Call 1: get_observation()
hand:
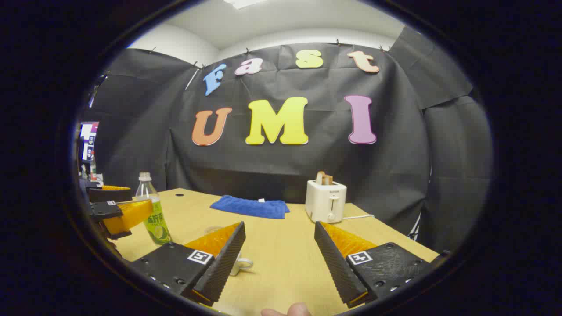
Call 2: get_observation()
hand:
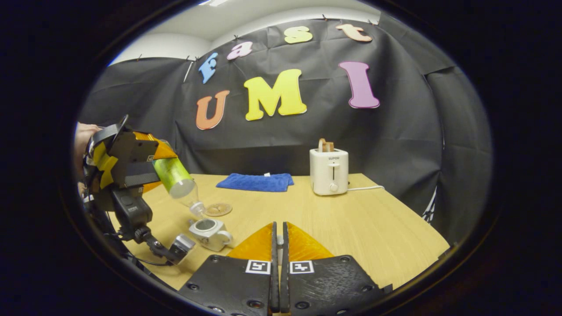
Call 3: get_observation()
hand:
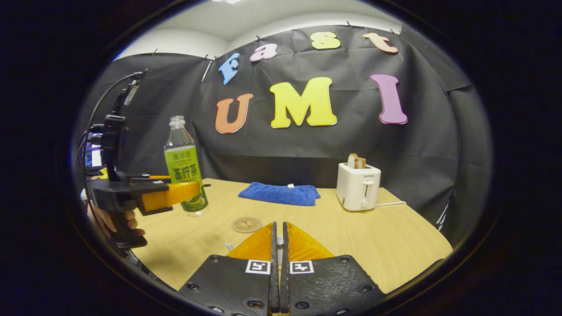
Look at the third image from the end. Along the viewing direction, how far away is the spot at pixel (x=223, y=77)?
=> 93.1 cm.
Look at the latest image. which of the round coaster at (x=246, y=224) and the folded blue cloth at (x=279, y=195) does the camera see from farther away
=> The folded blue cloth.
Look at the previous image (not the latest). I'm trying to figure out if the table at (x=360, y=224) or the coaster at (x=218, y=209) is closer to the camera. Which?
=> The table.
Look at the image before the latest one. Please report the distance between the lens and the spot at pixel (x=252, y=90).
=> 73.9 cm.
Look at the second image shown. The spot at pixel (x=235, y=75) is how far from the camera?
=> 77.8 cm.
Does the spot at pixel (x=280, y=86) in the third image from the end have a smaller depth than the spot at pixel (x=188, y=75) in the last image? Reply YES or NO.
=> YES.
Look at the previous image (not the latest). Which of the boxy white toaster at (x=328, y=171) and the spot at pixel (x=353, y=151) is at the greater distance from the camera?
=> The spot at pixel (x=353, y=151).
